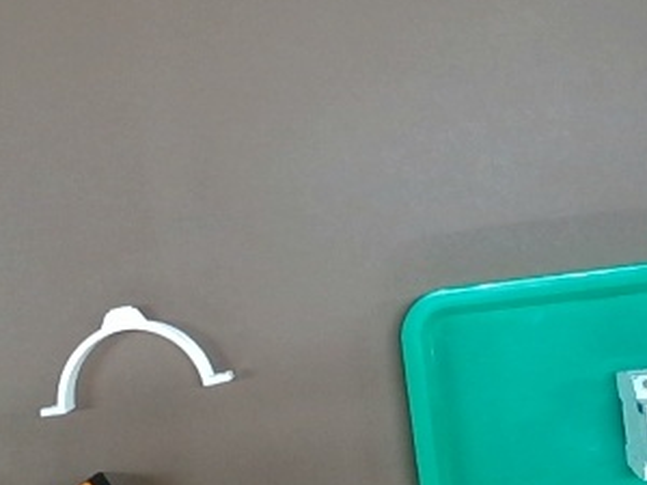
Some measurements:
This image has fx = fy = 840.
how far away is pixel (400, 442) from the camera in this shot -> 25.6 inches
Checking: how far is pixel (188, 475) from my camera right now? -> 26.0 inches
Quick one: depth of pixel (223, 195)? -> 26.0 inches
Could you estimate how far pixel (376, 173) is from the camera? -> 25.7 inches
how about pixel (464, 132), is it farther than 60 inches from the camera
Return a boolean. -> False
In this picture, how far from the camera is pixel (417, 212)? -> 25.7 inches
